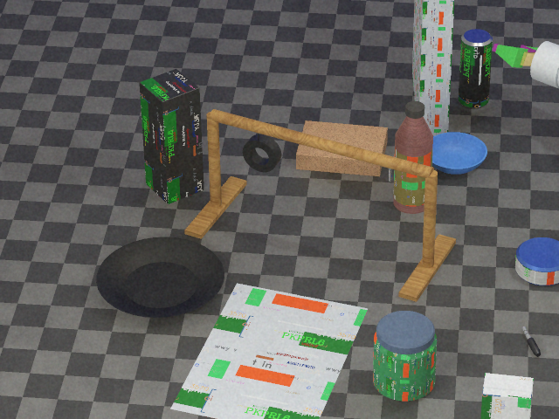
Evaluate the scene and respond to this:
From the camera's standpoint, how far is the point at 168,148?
320.6cm

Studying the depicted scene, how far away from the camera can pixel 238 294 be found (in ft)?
10.120

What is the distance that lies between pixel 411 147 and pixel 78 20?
2.779 feet

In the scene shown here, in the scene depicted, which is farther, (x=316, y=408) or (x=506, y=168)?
(x=506, y=168)

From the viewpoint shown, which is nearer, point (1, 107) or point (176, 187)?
point (176, 187)

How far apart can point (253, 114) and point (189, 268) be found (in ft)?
1.436

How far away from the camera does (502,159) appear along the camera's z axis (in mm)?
3359

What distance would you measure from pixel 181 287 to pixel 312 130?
0.432m

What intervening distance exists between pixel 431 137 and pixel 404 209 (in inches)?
5.39

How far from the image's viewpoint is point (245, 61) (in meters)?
3.608

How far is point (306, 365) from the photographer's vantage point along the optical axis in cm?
295.3

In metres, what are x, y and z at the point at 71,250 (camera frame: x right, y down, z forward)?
(-0.329, 0.065, 3.177)

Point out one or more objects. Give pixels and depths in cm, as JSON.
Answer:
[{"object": "plug", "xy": [531, 343], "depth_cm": 297.0}, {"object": "bowl", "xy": [458, 153], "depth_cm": 336.7}]

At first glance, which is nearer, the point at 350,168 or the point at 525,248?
the point at 525,248

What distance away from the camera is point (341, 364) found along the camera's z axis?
295.3 centimetres

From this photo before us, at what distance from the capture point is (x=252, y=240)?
3192 mm

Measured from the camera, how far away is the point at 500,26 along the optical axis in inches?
145.30

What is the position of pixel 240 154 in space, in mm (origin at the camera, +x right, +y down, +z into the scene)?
(-65, -93, 3381)
